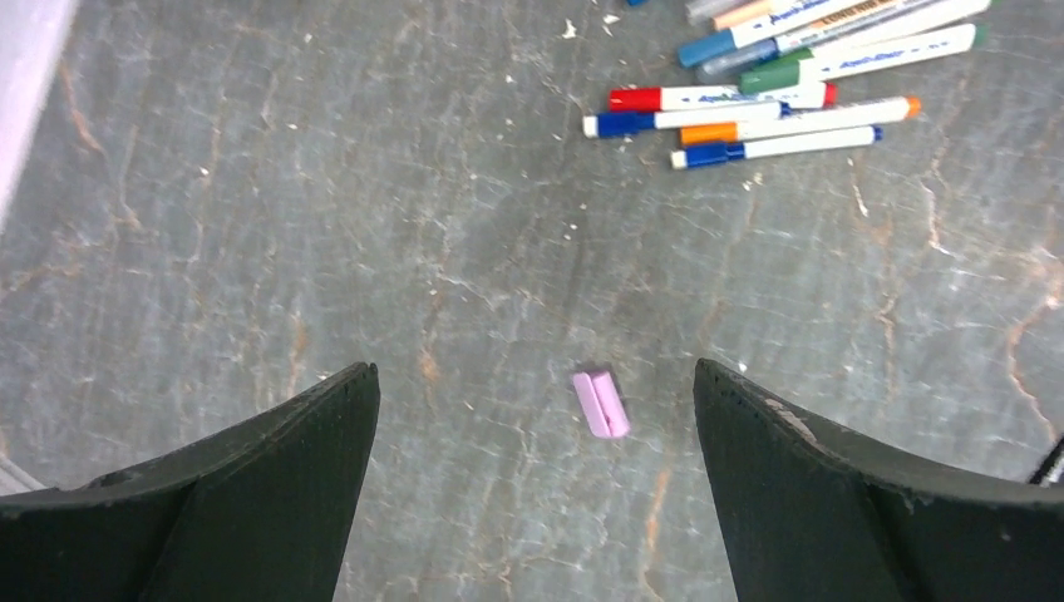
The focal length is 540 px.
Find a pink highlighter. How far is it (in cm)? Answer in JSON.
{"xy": [596, 391], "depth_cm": 32.3}
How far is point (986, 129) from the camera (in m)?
0.285
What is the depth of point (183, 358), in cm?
40.6
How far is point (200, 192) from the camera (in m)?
0.390
